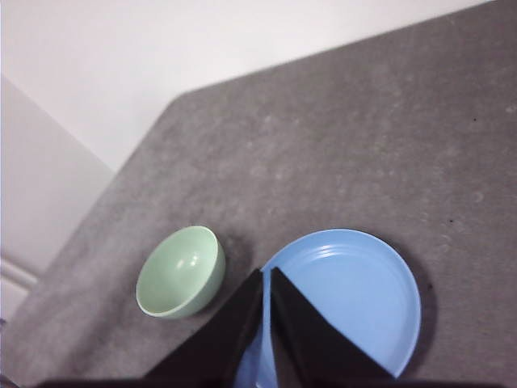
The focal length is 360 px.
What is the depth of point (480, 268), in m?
0.356
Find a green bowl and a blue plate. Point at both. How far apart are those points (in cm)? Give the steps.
Green bowl: pixel (182, 274), depth ≈ 54.7 cm
Blue plate: pixel (352, 276), depth ≈ 41.8 cm
Gap in the image plane ≈ 22.6 cm
Depth gap = 54.7 − 41.8 = 12.9 cm
Distance = √(gap in the image plane² + depth gap²) = √(22.6² + 12.9²) = 26.0 cm
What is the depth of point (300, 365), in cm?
7.1
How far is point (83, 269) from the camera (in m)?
0.716
